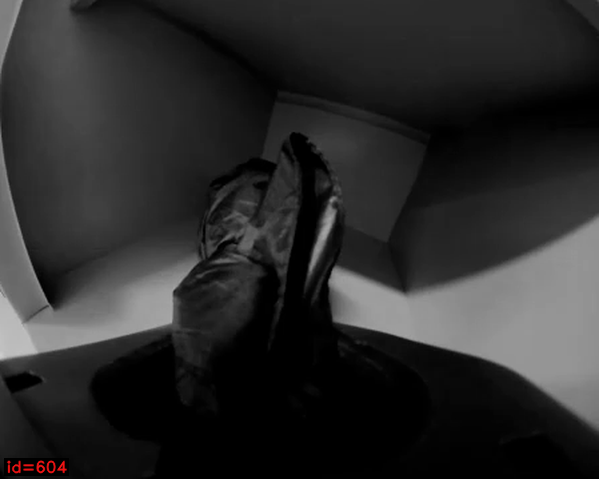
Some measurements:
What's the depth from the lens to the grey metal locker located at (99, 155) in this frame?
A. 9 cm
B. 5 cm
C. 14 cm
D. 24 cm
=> A. 9 cm
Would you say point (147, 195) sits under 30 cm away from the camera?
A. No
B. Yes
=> B. Yes
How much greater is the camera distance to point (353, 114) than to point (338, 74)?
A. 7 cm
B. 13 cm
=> B. 13 cm
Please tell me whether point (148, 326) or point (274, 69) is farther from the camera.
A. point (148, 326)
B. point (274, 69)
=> B. point (274, 69)
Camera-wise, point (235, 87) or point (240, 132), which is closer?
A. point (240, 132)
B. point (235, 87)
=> B. point (235, 87)
